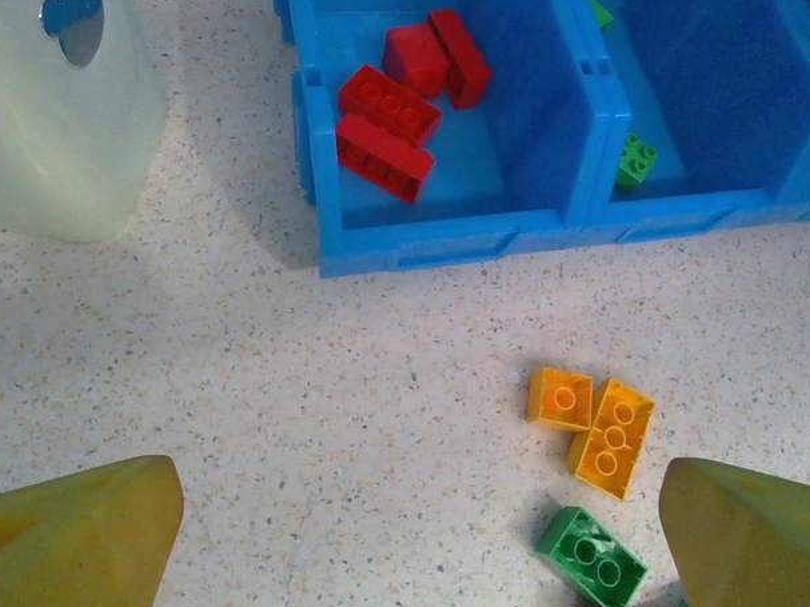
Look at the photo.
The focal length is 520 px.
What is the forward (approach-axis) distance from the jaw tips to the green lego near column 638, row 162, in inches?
Something like 11.9 in.
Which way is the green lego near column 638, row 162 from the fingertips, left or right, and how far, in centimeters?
Just about 15.4 cm to the right.
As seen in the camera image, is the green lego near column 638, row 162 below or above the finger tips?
The green lego near column 638, row 162 appears above the finger tips in the camera image.
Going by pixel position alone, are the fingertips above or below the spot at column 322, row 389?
The fingertips appear below the spot at column 322, row 389 in the picture.
